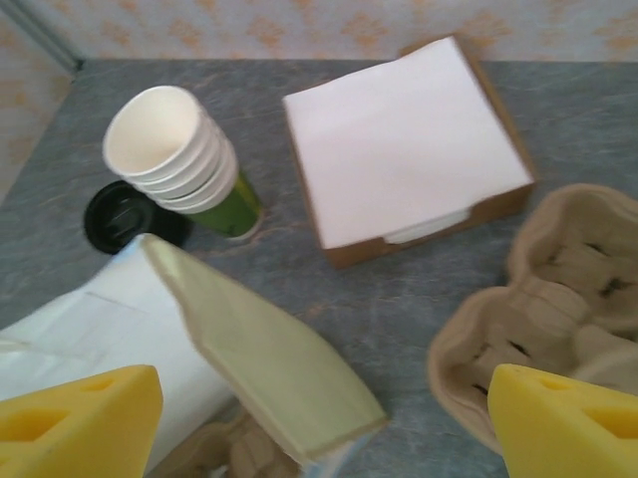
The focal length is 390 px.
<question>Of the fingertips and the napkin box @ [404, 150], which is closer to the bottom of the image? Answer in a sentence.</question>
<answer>The fingertips are nearer the bottom of the image than the napkin box @ [404, 150].</answer>
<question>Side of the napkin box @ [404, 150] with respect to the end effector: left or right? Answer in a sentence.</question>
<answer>To reach the napkin box, the hand has to go right.</answer>
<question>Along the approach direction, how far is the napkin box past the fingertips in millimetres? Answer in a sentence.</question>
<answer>Along the gripper's pointing direction, the napkin box lies ahead of the fingertips by 325 mm.</answer>
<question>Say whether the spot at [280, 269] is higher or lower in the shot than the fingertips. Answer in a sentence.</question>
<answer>In the shot, the spot at [280, 269] appears higher than the fingertips.</answer>
